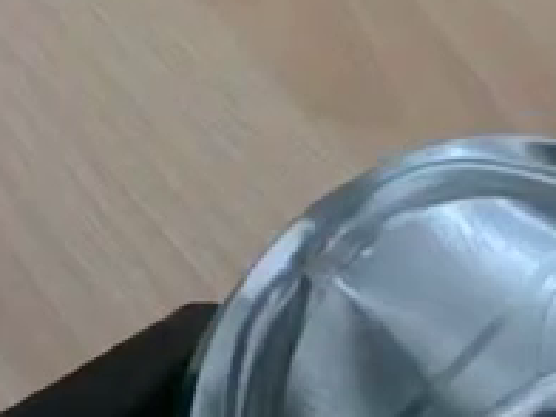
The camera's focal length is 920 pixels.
Input: Would you say the point at (270, 364) or the point at (140, 205) is farther from the camera?
Output: The point at (140, 205), it's more distant.
Input: What's the distance from my viewpoint to the point at (512, 7)?
Output: Its depth is about 247 mm.
Input: I'd like the distance from the camera to the point at (234, 97).
Output: I'd estimate 233 mm.
Input: I'm wondering how far the point at (140, 205) is from the point at (512, 7).
Output: Just about 113 mm.
Input: Estimate, in the real 3D scene, the distance from the point at (251, 46) to the point at (234, 97).
Output: Around 15 mm, point to point.
Input: From where this photo was taken, how far away is the point at (418, 270)?
Output: About 72 mm from the camera.
Input: Tell me how far it is between the point at (131, 248) and the point at (270, 364).
Output: Looks like 151 mm.
